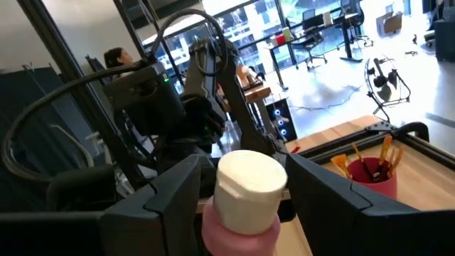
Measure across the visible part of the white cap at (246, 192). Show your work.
True size ≈ 2.4 cm
Opposite edges: (216, 183), (279, 202)
Size in pixels = √((279 - 216)² + (202 - 183)²) = 66 px
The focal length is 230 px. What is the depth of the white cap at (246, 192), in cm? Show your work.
Depth = focal length × true size / size in pixels = 230 × 2.4 / 66 = 8.4 cm
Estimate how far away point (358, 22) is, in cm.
430.1
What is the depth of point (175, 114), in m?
0.237
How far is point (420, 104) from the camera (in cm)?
228.2
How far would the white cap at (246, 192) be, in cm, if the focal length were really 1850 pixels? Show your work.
Depth = focal length × true size / size in pixels = 1850 × 2.4 / 66 = 67.3 cm
